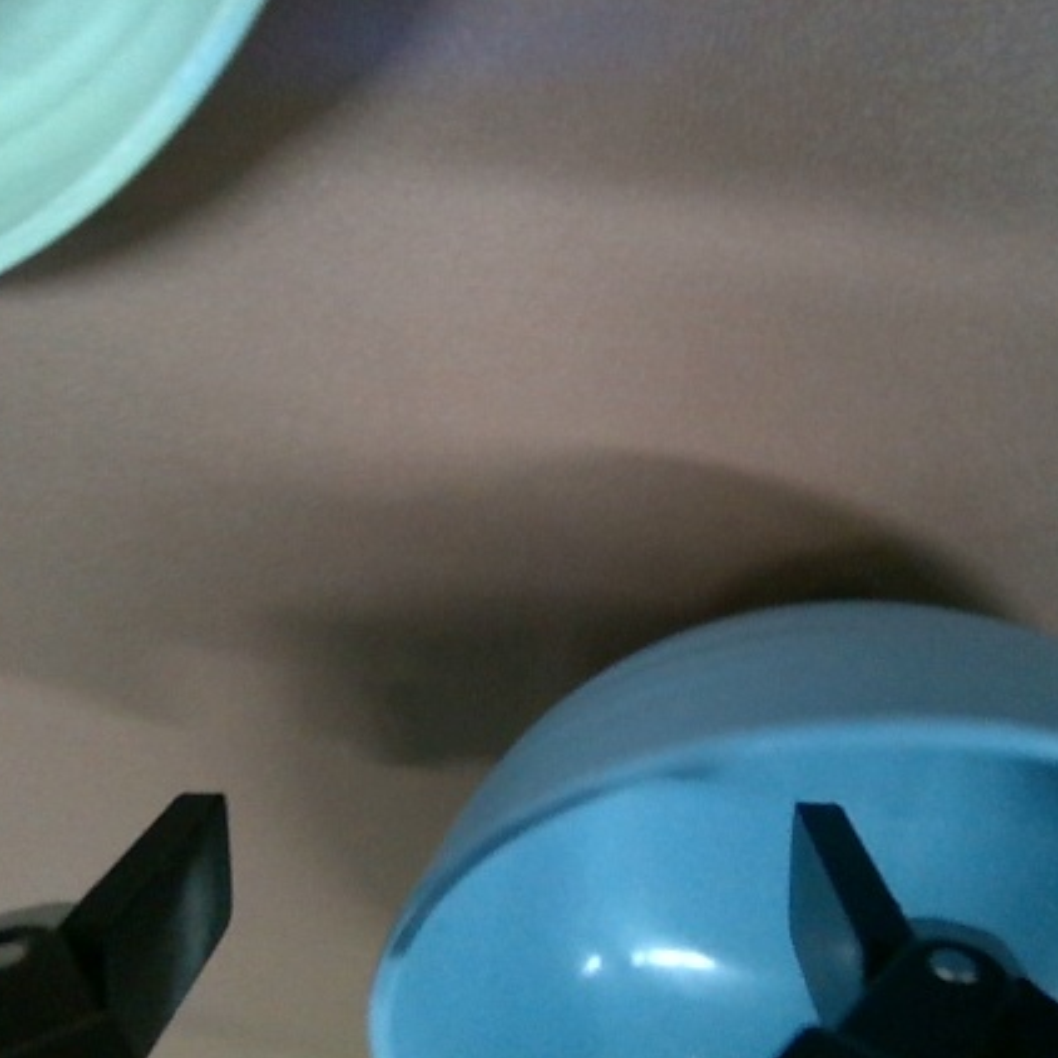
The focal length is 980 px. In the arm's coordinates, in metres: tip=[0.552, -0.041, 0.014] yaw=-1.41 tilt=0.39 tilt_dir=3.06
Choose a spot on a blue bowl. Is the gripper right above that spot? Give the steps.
Blue bowl: pixel (1016, 841)
Where the gripper would land: (511, 854)
Error right in the picture ≈ 0.087 m
Error up in the picture ≈ -0.002 m
Picture right, in the arm's axes = (cos(yaw), sin(yaw)) = (cos(-1.41), sin(-1.41)) = (0.160, -0.987)
Picture up, in the arm's axes = (-sin(yaw), cos(yaw)) = (0.987, 0.160)
Move = error right × picture right + error up × picture up = 0.087 × (0.160, -0.987) + (-0.002) × (0.987, 0.160) = (0.012, -0.086) m
New position = tip + move = (0.552, -0.041) + (0.012, -0.086) = (0.564, -0.127) m
Distance to move = √(0.012² + (-0.086)²) = 0.087 m
Lined up (within 0.02 m)? 0.087 ≥ 0.02, so no
